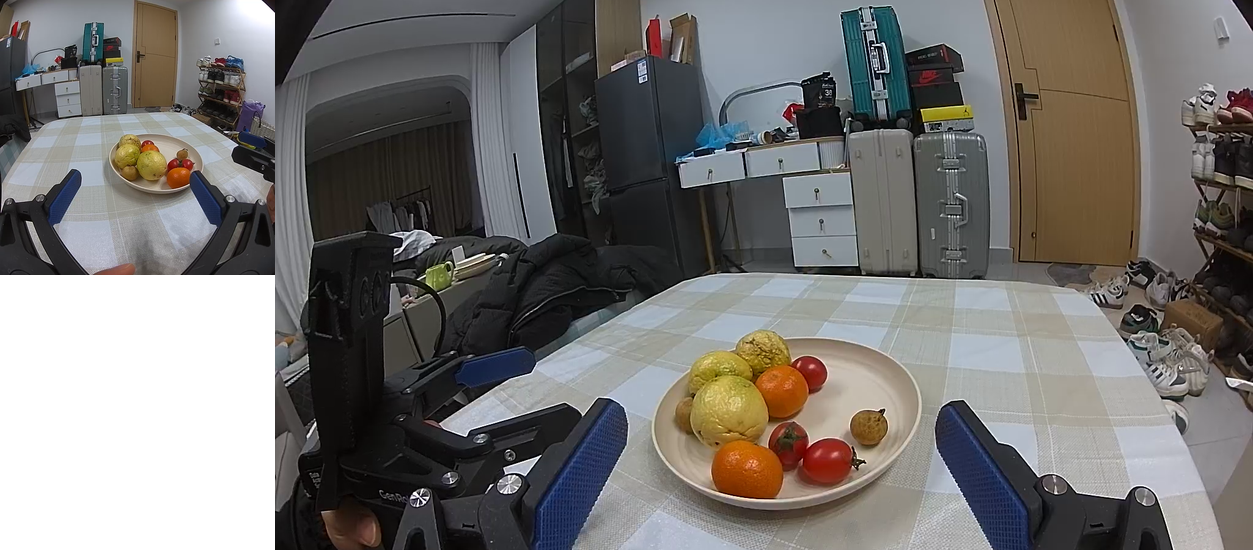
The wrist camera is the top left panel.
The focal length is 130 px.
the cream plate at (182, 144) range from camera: 0.32 meters
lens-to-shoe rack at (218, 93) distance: 1.62 meters
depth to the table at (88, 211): 0.17 meters
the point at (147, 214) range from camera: 0.17 meters
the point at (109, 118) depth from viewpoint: 0.56 meters
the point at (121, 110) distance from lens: 2.09 meters
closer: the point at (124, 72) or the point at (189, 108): the point at (124, 72)
